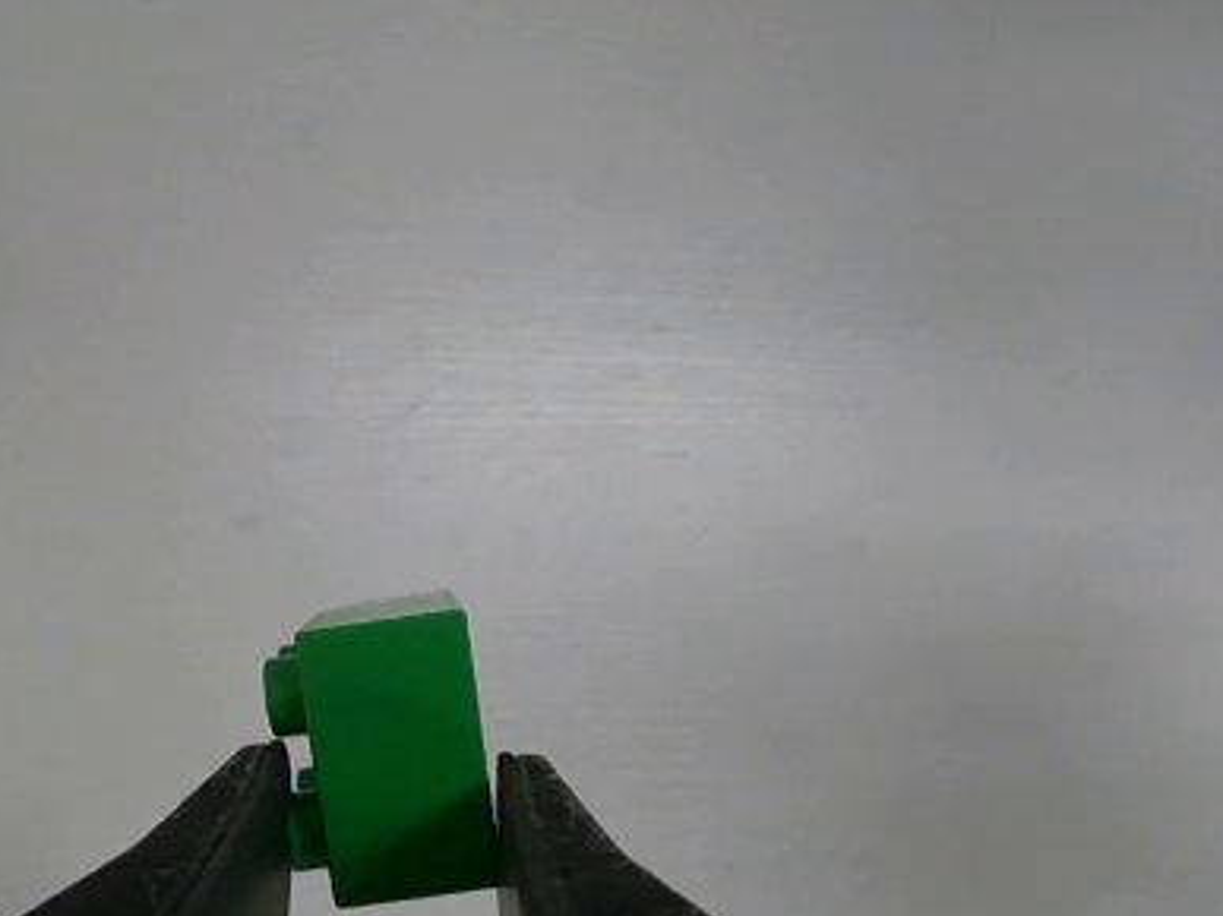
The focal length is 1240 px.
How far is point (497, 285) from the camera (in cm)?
41.3
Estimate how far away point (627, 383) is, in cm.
42.7
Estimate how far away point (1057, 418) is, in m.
0.479
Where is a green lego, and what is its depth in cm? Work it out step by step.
Position in the image: (383, 699)
Opposite edges: (358, 609), (406, 898)
Span in pixels = √((406 - 358)² + (898 - 609)²) = 293 px
Real span ≈ 3.5 cm
Depth = focal length · real span / span in pixels = 1240 · 3.5 / 293 = 14.8 cm
